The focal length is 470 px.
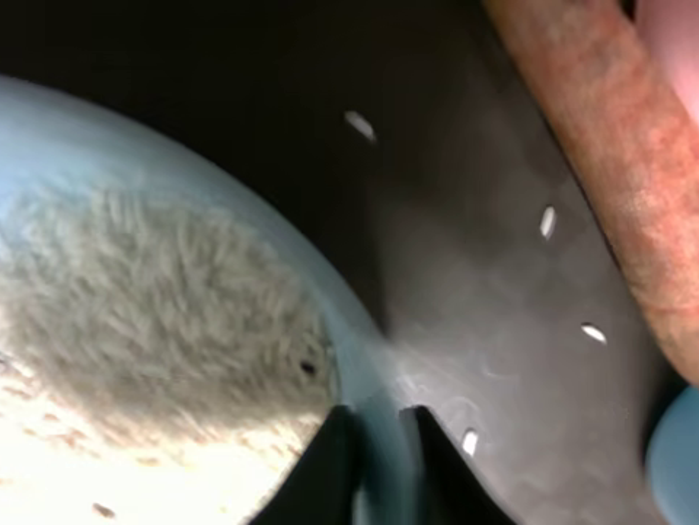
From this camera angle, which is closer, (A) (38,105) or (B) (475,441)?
(A) (38,105)

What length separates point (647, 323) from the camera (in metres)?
0.107

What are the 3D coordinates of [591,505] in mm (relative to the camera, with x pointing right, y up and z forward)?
(72, -72, 135)

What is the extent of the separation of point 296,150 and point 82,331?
0.060 m

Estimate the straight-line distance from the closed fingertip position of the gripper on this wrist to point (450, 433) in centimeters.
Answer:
3.8

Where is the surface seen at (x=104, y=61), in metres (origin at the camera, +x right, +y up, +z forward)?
(-0.047, 0.039, 0.093)

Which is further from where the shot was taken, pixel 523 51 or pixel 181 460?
pixel 181 460

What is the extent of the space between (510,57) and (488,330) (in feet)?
0.204

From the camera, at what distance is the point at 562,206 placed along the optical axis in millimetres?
107

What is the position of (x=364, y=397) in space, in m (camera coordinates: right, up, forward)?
(0.004, -0.032, 0.112)

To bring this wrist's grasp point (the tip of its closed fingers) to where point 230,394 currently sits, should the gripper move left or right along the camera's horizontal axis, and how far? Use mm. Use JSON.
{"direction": "left", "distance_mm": 31}

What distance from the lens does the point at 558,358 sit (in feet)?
0.392

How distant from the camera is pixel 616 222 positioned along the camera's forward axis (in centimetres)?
9.6

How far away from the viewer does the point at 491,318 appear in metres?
0.115

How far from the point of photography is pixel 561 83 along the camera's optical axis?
0.086 m

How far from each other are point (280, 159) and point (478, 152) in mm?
43

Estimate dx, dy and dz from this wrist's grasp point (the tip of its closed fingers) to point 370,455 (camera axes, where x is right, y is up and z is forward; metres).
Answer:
(0.000, -0.001, -0.010)

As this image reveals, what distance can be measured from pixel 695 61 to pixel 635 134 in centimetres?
1.5

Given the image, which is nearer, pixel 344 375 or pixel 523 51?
pixel 523 51

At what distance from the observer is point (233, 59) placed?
94 mm

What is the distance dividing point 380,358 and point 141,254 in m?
0.058

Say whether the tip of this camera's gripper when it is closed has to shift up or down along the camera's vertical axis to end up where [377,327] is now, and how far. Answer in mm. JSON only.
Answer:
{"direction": "up", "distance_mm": 18}

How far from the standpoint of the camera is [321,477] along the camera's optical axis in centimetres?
6.7

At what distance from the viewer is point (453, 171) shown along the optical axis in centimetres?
10.3

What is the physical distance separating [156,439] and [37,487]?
3.1cm
